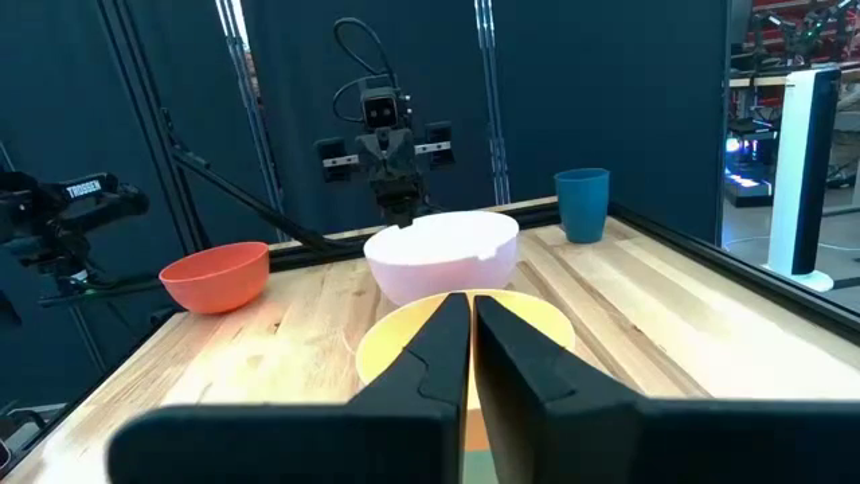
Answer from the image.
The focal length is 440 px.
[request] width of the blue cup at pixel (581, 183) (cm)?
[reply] roughly 7.0 cm
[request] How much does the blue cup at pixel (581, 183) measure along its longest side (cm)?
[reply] I'd guess 11.3 cm.
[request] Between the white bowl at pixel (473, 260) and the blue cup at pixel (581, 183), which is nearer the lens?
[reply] The white bowl is closer to the camera.
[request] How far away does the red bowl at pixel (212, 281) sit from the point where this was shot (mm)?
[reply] 579 mm or so.
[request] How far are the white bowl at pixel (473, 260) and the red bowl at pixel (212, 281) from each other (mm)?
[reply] About 361 mm.
